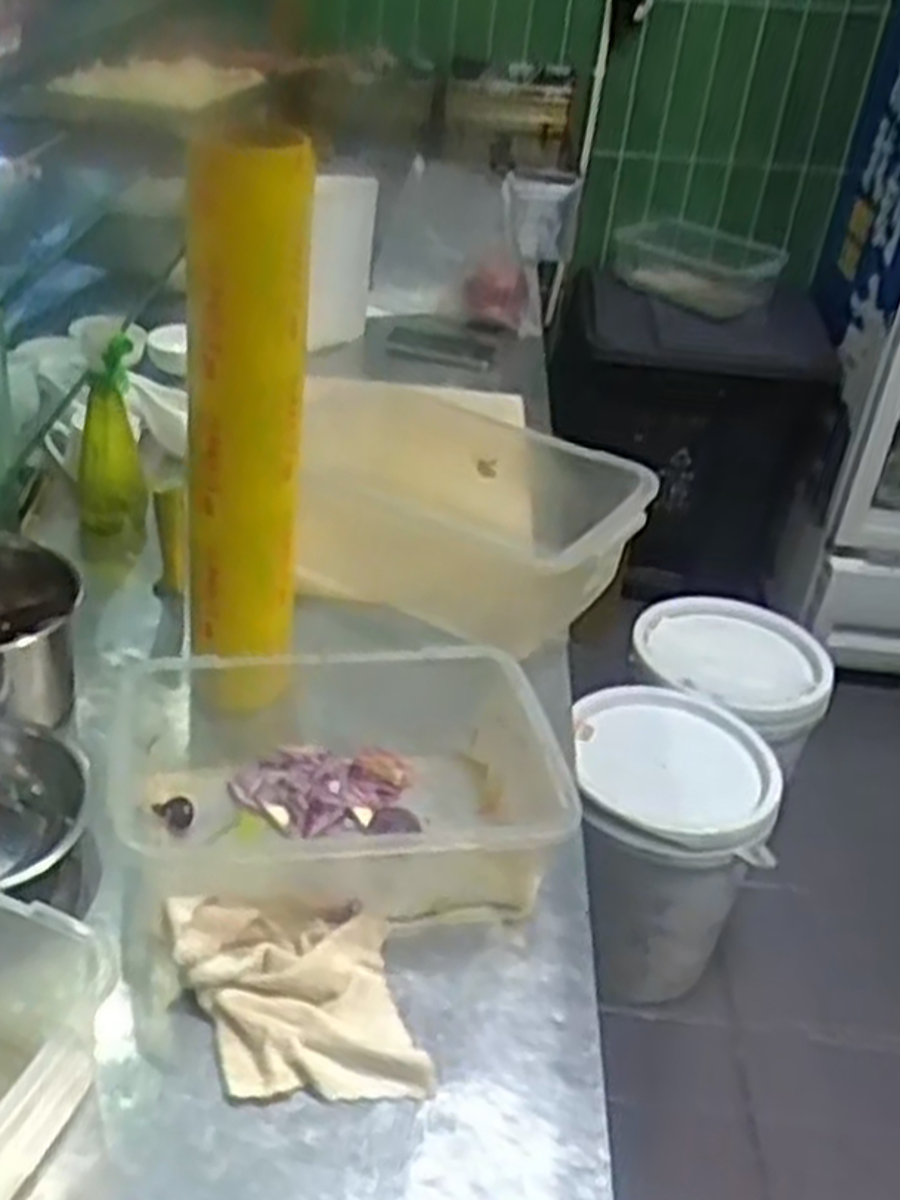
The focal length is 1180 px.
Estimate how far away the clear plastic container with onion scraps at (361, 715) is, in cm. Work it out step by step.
Opposite edges: (108, 802), (573, 780)
Physical size ≈ 34.5 cm
Apparent size = √((573 − 108)² + (802 − 780)²) = 466 px
Distance = focal length × physical size ÷ apparent size = 1180 × 34.5 ÷ 466 = 87.4 cm
